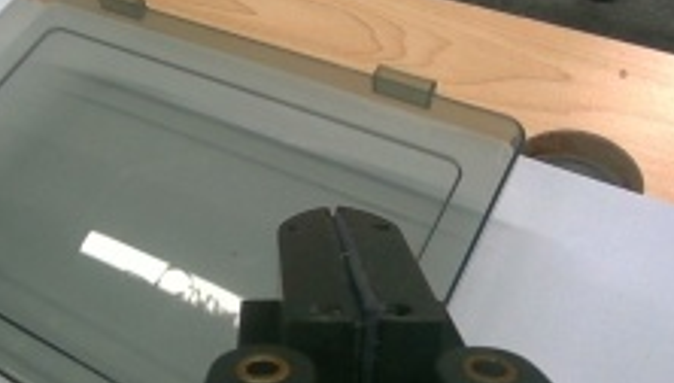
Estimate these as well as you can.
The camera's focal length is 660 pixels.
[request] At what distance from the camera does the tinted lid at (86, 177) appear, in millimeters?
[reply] The depth of the tinted lid at (86, 177) is 244 mm.
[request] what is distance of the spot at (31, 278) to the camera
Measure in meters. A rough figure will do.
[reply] The spot at (31, 278) lies at roughly 0.21 m from the camera.
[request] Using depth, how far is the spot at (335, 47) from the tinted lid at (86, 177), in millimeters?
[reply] The actual distance between the spot at (335, 47) and the tinted lid at (86, 177) is close to 139 mm.
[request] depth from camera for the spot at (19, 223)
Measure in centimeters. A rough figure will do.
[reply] The distance from the camera to the spot at (19, 223) is 23 cm.
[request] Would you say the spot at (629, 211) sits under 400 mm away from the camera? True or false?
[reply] true
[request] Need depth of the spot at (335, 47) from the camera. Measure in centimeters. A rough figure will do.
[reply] The camera sees the spot at (335, 47) at a depth of 32 cm.
